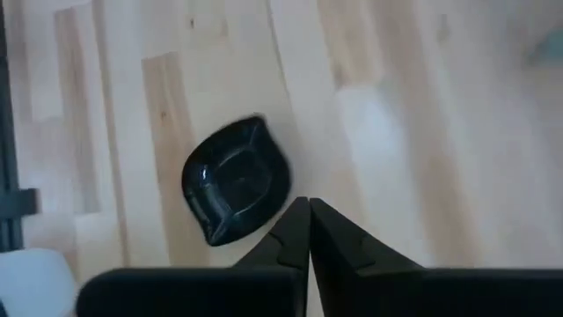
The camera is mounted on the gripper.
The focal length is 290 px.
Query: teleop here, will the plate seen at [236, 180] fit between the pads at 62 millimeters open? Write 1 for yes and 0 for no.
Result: 0
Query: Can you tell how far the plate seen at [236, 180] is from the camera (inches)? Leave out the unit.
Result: 9.2
